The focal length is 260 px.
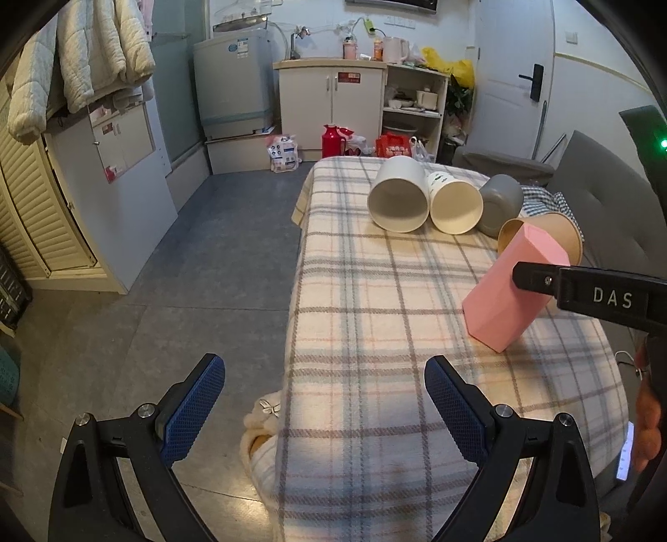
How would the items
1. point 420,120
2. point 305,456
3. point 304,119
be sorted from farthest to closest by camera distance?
point 420,120 > point 304,119 > point 305,456

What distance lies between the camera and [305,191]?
0.460 meters

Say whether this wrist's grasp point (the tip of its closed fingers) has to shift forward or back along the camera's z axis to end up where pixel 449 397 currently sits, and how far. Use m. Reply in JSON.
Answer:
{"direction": "back", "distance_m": 0.048}

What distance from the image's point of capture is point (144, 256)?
3.345 ft

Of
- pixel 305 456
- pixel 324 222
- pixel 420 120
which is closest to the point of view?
pixel 305 456

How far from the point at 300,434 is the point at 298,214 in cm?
43.6

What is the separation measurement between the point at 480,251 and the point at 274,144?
163.3 cm

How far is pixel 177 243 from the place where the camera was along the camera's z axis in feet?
3.698

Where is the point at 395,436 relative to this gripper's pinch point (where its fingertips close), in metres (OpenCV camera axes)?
(0.047, 0.064, 0.013)

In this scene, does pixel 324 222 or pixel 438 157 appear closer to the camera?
pixel 324 222

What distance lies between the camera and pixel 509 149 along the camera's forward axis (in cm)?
116.7

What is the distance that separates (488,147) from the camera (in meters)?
1.407

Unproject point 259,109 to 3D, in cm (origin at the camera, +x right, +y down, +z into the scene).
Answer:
(-43.3, -117.2, 136.8)

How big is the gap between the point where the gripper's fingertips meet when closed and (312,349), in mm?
62

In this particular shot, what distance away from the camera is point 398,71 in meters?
1.355

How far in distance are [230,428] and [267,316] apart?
0.392 m

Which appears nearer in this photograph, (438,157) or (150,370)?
(150,370)

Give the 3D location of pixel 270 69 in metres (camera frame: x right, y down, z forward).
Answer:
(-0.371, -1.495, 1.278)

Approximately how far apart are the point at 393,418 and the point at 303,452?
6.4cm

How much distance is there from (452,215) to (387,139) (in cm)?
155.0

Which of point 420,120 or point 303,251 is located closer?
point 303,251

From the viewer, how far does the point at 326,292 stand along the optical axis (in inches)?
8.98

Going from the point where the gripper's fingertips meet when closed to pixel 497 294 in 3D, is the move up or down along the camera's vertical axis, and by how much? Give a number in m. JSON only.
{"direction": "up", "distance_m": 0.028}

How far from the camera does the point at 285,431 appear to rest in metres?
0.148

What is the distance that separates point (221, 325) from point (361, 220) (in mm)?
674

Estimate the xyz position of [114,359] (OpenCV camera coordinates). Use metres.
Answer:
(-0.774, 0.272, 0.678)

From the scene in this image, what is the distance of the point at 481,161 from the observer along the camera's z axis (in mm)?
817
